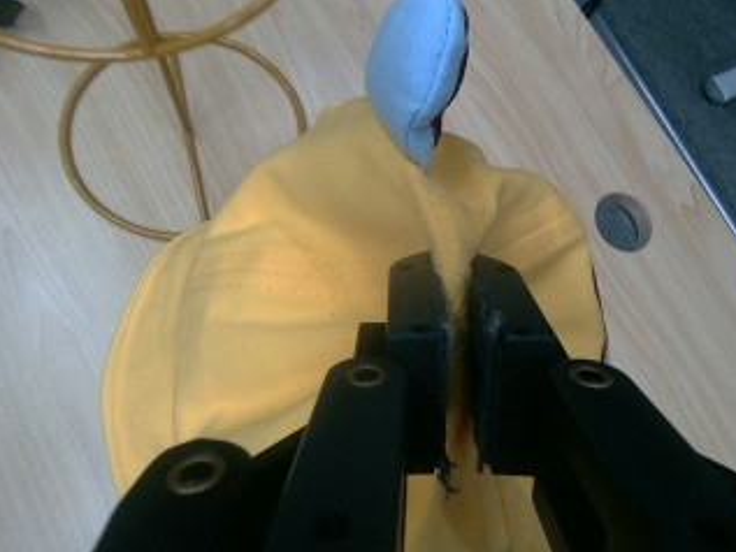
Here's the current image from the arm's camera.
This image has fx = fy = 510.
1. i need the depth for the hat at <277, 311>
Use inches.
5.5in.
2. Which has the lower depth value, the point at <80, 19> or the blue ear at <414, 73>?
The blue ear at <414, 73>.
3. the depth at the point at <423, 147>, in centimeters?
11.4cm.
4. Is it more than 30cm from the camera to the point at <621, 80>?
Yes.
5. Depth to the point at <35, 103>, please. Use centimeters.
34.8cm.
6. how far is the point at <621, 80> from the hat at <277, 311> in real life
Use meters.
0.413m.
